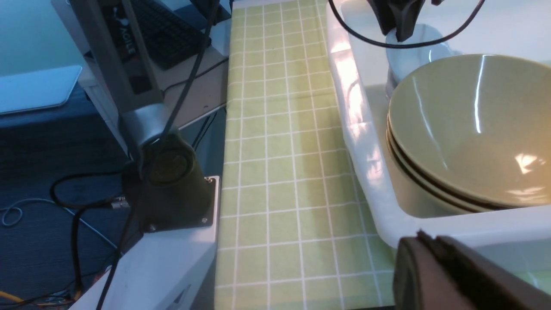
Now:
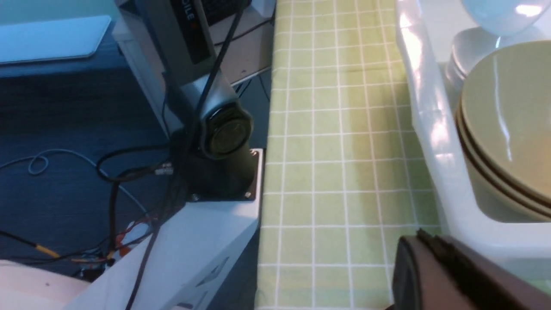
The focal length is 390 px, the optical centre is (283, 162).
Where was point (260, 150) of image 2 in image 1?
[216, 177]
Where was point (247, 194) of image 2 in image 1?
[204, 220]
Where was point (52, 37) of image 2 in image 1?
[24, 89]
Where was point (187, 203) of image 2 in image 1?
[144, 234]
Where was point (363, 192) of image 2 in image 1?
[314, 208]
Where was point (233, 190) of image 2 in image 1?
[190, 217]
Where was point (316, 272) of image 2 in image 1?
[271, 289]
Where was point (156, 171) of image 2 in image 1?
[112, 205]
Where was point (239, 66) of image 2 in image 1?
[201, 102]
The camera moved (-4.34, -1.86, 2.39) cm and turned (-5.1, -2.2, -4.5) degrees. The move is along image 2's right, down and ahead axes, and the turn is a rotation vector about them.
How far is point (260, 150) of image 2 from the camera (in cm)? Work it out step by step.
Match in image 1: (216, 177)
Lens distortion: small
Corrected for the turn = (216, 177) rotated by (5.1, 2.2, 4.5) degrees = (232, 138)
Shift in x = 232 − 260 = -28 px
Pixels from centre = 232 − 283 = -51 px
Depth = (focal length × move right − pixels from centre × move ahead) ÷ shift = (390 × (-4.34) − (-51) × 2.39) ÷ (-28) = (-1692.6 − (-121.89)) ÷ (-28) = -1570.71 ÷ (-28) = 56.1 cm
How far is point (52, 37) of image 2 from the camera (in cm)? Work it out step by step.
Match in image 1: (24, 89)
Lens distortion: small
Corrected for the turn = (24, 89) rotated by (5.1, 2.2, 4.5) degrees = (47, 35)
Shift in x = 47 − 52 = -5 px, too small to triangulate
Depth ≈ 218.4 cm
